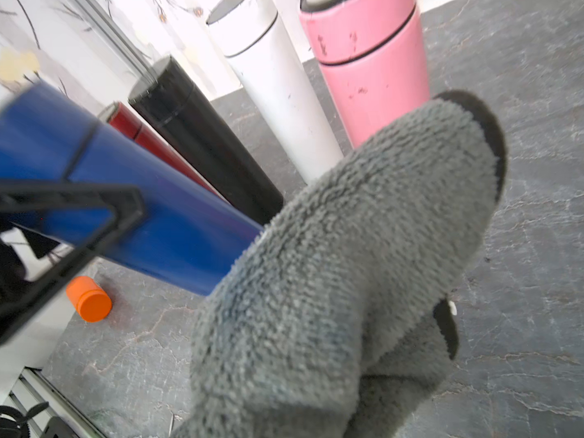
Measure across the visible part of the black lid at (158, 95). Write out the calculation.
Actual size: about 5.9 cm
Edge pixels: (141, 114), (182, 69)
Size in pixels = sqrt((182 - 141)^2 + (114 - 69)^2) = 61 px
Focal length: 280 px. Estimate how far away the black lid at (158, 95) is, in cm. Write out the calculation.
Distance from the camera = focal length * actual size / size in pixels = 280 * 5.9 / 61 = 27.1 cm
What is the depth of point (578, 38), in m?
0.31
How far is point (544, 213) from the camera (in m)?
0.24
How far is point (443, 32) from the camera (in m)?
0.43
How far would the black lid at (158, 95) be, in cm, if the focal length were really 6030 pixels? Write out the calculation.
Distance from the camera = focal length * actual size / size in pixels = 6030 * 5.9 / 61 = 583.2 cm
